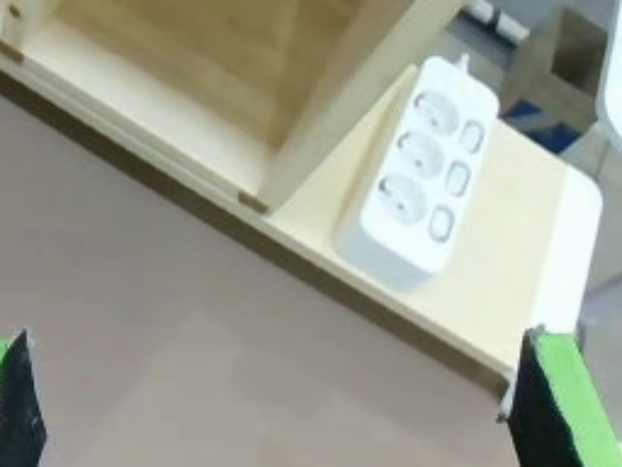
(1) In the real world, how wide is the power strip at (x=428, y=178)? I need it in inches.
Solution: The power strip at (x=428, y=178) has a width of 2.6 inches.
